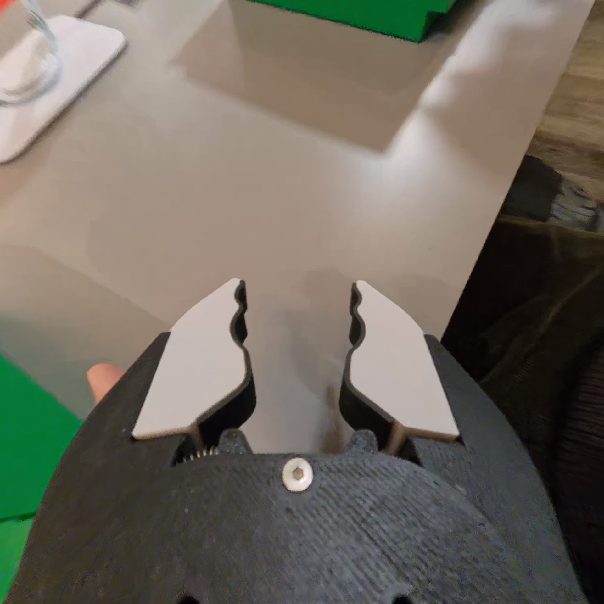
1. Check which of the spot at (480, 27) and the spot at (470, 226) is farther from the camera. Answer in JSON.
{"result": "spot at (480, 27)"}
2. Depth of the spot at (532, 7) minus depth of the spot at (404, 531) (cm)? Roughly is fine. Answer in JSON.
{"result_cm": 20}
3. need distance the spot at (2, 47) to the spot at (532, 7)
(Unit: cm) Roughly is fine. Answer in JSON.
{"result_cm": 67}
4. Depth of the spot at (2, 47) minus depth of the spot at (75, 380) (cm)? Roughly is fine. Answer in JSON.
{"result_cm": 17}
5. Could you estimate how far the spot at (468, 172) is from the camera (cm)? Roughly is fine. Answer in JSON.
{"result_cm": 20}
